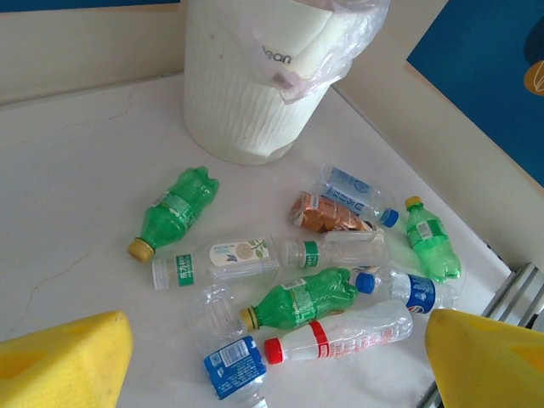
**Scanning the image from right to left, would you reach the blue label near (235, 365) before or after the gripper?**
after

**After giving the photo a quarter turn to the right, is the gripper below or above the blue label near (235, 365)?**
below

